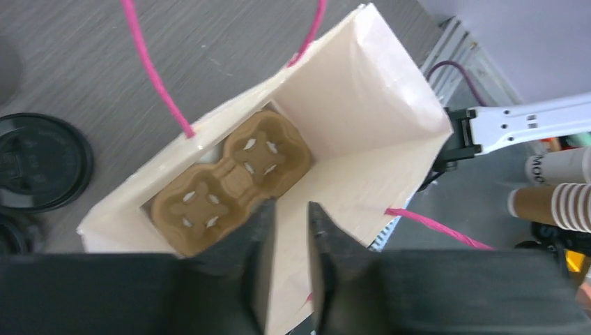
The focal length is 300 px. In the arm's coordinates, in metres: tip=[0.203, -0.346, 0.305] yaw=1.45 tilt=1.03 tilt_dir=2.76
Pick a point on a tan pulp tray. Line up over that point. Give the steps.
Tan pulp tray: pixel (202, 206)
Spot straight below the gripper: (212, 202)
Gap right in the picture: about -0.014 m
Gap up in the picture: about -0.005 m
Picture right, in the arm's axes = (cos(yaw), sin(yaw)) = (cos(1.45), sin(1.45)) = (0.121, 0.993)
Picture up, in the arm's axes = (-sin(yaw), cos(yaw)) = (-0.993, 0.121)
Move = gap right * picture right + gap up * picture up = -0.014 * (0.121, 0.993) + (-0.005) * (-0.993, 0.121) = (0.003, -0.015) m
New position = tip + move = (0.203, -0.346) + (0.003, -0.015) = (0.206, -0.361) m
Length of the move = sqrt(0.003^2 + (-0.015)^2) = 0.015 m
Lined up before the move (within 0.02 m)? 0.015 < 0.02, so yes
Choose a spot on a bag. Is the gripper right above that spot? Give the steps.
Bag: pixel (353, 95)
Spot straight below the gripper: (212, 202)
Gap right in the picture: about 0.092 m
Gap up in the picture: about 0.095 m
Picture right, in the arm's axes = (cos(yaw), sin(yaw)) = (cos(1.45), sin(1.45)) = (0.121, 0.993)
Picture up, in the arm's axes = (-sin(yaw), cos(yaw)) = (-0.993, 0.121)
Move = gap right * picture right + gap up * picture up = 0.092 * (0.121, 0.993) + 0.095 * (-0.993, 0.121) = (-0.083, 0.103) m
New position = tip + move = (0.203, -0.346) + (-0.083, 0.103) = (0.120, -0.243) m
Length of the move = sqrt((-0.083)^2 + 0.103^2) = 0.132 m
Lined up (within 0.02 m)? 0.132 >= 0.02, so no
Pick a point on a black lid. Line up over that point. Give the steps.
Black lid: pixel (46, 153)
Spot straight below the gripper: (212, 202)
Gap right in the picture: about -0.157 m
Gap up in the picture: about 0.044 m
Picture right, in the arm's axes = (cos(yaw), sin(yaw)) = (cos(1.45), sin(1.45)) = (0.121, 0.993)
Picture up, in the arm's axes = (-sin(yaw), cos(yaw)) = (-0.993, 0.121)
Move = gap right * picture right + gap up * picture up = -0.157 * (0.121, 0.993) + 0.044 * (-0.993, 0.121) = (-0.063, -0.151) m
New position = tip + move = (0.203, -0.346) + (-0.063, -0.151) = (0.140, -0.497) m
Length of the move = sqrt((-0.063)^2 + (-0.151)^2) = 0.164 m
Lined up before the move (within 0.02 m)? 0.164 >= 0.02, so no
